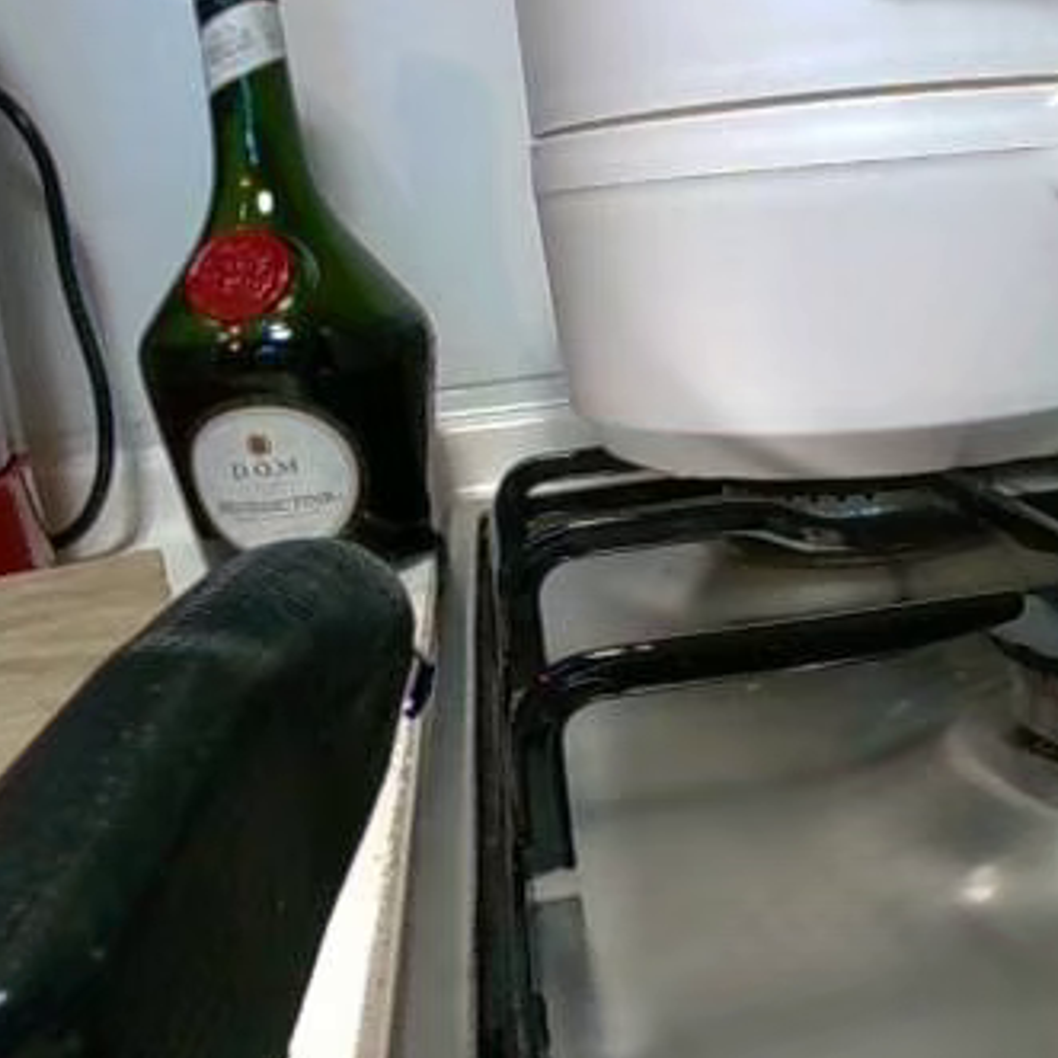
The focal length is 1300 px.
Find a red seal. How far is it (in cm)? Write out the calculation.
Location: (234, 279)
Edge pixels: (202, 312), (276, 237)
Size in the image = √((276 − 202)² + (312 − 237)²) = 105 px
True size ≈ 3.5 cm
Distance from the camera = focal length × true size / size in the image = 1300 × 3.5 / 105 = 43.3 cm
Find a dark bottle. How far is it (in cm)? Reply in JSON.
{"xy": [286, 350], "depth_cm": 42.8}
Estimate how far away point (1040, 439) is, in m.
0.333
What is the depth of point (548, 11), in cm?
34.7
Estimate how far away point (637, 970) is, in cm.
19.4
